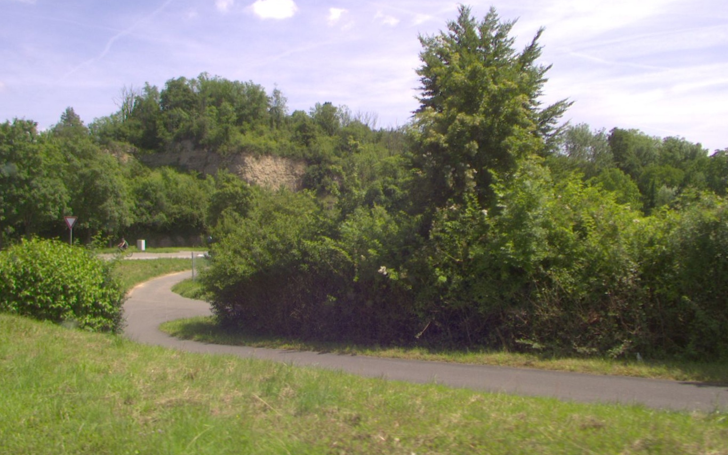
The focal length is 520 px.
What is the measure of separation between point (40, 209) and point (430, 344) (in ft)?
166

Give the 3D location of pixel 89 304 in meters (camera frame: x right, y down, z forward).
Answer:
(-5.82, 1.58, 10.73)

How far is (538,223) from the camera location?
457 inches

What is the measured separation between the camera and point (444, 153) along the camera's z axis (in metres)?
13.1

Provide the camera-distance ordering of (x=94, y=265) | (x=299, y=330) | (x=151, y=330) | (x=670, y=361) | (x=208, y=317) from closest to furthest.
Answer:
1. (x=670, y=361)
2. (x=94, y=265)
3. (x=299, y=330)
4. (x=151, y=330)
5. (x=208, y=317)

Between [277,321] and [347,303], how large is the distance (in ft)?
9.12

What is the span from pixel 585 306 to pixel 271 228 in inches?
373

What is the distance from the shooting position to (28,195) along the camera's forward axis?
48916 mm

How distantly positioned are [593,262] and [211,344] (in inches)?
411

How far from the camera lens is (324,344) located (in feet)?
44.5

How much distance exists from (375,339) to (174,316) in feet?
44.3

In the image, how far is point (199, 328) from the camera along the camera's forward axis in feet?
60.1

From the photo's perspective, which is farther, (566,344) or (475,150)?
(475,150)

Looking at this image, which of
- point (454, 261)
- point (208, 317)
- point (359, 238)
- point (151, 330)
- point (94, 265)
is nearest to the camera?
point (94, 265)

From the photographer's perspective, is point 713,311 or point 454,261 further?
point 454,261

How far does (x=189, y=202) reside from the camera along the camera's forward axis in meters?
76.4

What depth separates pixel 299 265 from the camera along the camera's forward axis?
15.0 m

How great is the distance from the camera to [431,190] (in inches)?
523

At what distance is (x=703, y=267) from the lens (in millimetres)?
9859

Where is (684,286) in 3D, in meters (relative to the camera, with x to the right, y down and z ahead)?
(5.67, 1.02, 9.64)

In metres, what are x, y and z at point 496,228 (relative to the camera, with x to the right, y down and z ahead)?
(3.14, 0.03, 12.69)

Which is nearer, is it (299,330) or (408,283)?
(408,283)

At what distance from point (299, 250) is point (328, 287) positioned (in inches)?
52.8
